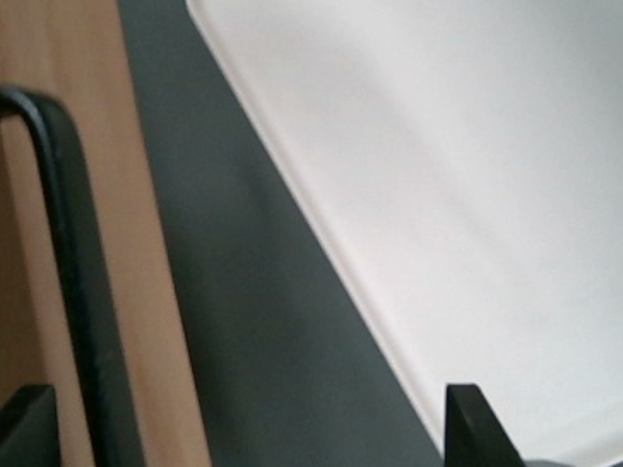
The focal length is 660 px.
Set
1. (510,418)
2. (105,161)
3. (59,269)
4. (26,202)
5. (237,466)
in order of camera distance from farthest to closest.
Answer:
1. (237,466)
2. (510,418)
3. (105,161)
4. (26,202)
5. (59,269)

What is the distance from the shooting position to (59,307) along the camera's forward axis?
0.194 metres

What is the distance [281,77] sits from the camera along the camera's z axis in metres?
0.415

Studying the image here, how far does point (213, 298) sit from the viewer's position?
44.3 centimetres

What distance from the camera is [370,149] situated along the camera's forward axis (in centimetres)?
40.3

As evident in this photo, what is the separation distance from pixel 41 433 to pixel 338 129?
11.86 inches

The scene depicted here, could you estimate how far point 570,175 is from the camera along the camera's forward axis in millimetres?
374

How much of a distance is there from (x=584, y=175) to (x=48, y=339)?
29.9 centimetres

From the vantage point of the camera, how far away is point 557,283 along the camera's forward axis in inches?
14.99

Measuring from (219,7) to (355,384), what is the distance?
258mm

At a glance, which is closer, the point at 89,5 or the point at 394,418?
the point at 89,5

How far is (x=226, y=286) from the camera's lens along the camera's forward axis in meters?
0.440

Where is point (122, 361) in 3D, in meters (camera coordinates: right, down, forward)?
(-0.048, 0.032, 0.167)

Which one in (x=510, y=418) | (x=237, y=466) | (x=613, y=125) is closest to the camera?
(x=613, y=125)

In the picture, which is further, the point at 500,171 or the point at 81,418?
the point at 500,171

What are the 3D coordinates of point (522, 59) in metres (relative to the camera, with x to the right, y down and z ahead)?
(0.121, -0.101, 0.375)

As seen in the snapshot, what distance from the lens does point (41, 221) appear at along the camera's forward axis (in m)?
0.192

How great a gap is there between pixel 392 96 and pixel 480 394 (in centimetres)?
28.7

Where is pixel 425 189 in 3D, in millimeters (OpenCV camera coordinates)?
(68, -27, 397)

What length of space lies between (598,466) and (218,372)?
23.2 centimetres

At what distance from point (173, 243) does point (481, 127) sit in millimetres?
214

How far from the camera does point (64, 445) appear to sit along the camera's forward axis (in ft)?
0.606

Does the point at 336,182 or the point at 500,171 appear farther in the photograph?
the point at 336,182
